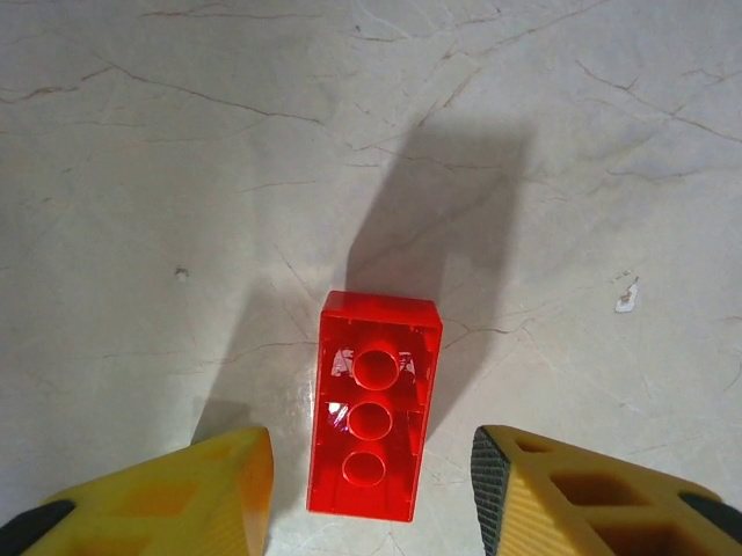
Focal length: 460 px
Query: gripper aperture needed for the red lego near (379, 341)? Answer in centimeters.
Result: about 3.1 centimeters
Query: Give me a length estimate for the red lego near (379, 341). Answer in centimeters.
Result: about 6.6 centimeters
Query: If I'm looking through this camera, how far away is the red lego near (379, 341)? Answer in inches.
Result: about 4.8 inches
